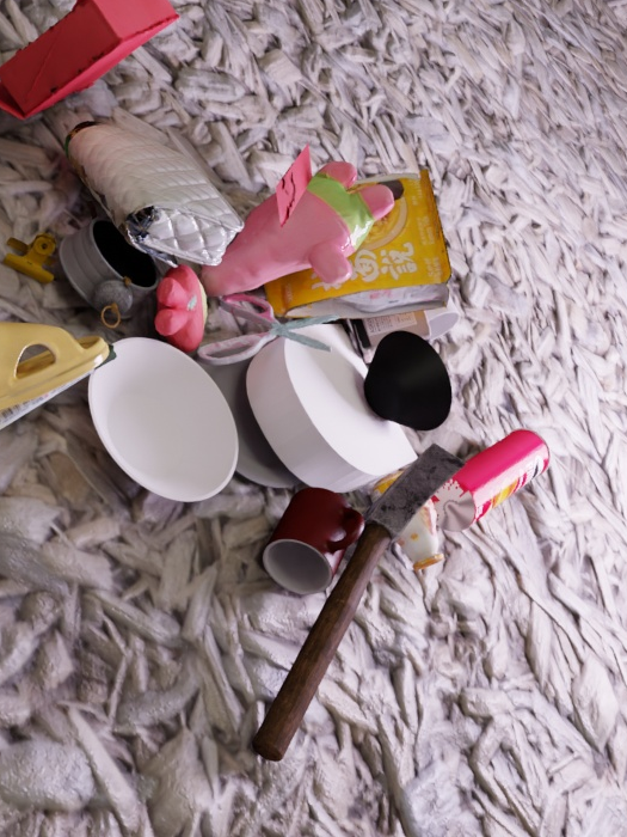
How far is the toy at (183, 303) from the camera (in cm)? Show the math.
Opposite edges: (186, 265), (179, 349)
Physical size across the view ≈ 8.7 cm
Size in pixels = √((186 − 179)² + (349 − 265)²) = 84 px
Focal length ≈ 1100 px
Distance from the camera = focal length × physical size ÷ size in pixels = 1100 × 8.7 ÷ 84 = 113.9 cm
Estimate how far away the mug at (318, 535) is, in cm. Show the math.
Opposite edges: (339, 493), (284, 589)
Physical size across the view ≈ 11.0 cm
Size in pixels = √((339 − 284)² + (589 − 493)²) = 111 px
Distance from the camera = focal length × physical size ÷ size in pixels = 1100 × 11.0 ÷ 111 = 109.0 cm
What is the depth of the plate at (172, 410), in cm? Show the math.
Opposite edges: (163, 342), (163, 497)
Physical size across the view ≈ 15.1 cm
Size in pixels = 497 − 342 = 155 px
Distance from the camera = focal length × physical size ÷ size in pixels = 1100 × 15.1 ÷ 155 = 107.2 cm
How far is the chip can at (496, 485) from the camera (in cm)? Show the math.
Opposite edges: (438, 518), (543, 439)
Physical size across the view ≈ 16.5 cm
Size in pixels = √((543 − 438)² + (518 − 439)²) = 131 px
Distance from the camera = focal length × physical size ÷ size in pixels = 1100 × 16.5 ÷ 131 = 138.5 cm
